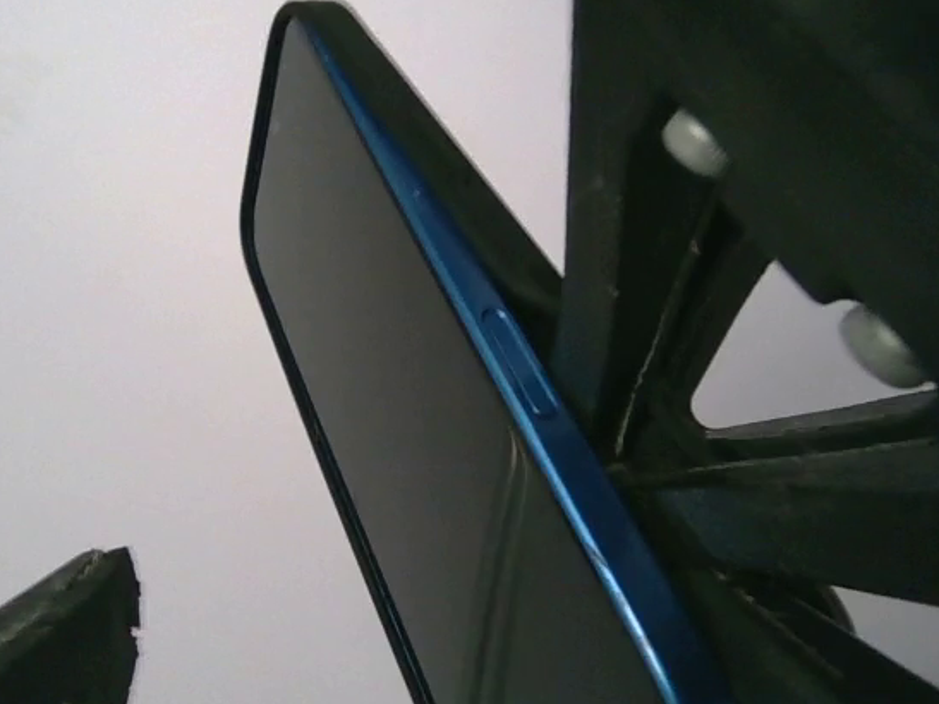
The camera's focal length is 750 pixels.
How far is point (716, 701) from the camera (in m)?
0.072
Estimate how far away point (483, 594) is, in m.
0.107
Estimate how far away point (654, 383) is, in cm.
9.0
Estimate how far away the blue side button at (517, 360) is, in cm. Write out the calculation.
True size ≈ 1.6 cm
Opposite edges: (490, 310), (549, 417)
Apparent size = √((549 − 490)² + (417 − 310)²) = 122 px
Depth = focal length × true size / apparent size = 750 × 1.6 / 122 = 9.8 cm
